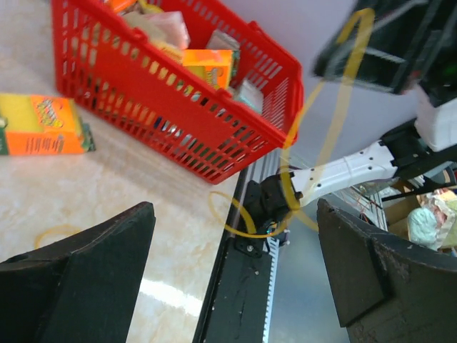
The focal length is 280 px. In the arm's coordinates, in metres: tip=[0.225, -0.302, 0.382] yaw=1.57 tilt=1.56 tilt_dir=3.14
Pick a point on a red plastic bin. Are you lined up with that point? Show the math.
Red plastic bin: at (115, 74)
Spot straight below the gripper: (100, 324)
Error right in the image ≈ -0.107 m, ignoring height (the point only appears right of the landing spot because of the viewpoint)
Error up in the image ≈ 0.338 m
Image right, in the arm's axes = (cos(yaw), sin(yaw)) = (cos(1.57), sin(1.57)) = (0.001, 1.000)
Image up, in the arm's axes = (-sin(yaw), cos(yaw)) = (-1.000, 0.001)
Move = error right × image right + error up × image up = -0.107 × (0.001, 1.000) + 0.338 × (-1.000, 0.001) = (-0.338, -0.107) m
New position = tip + move = (0.225, -0.302) + (-0.338, -0.107) = (-0.113, -0.409) m
Length of the move = √((-0.338)² + (-0.107)²) = 0.355 m
Lined up (within 0.02 m)? 0.355 ≥ 0.02, so no
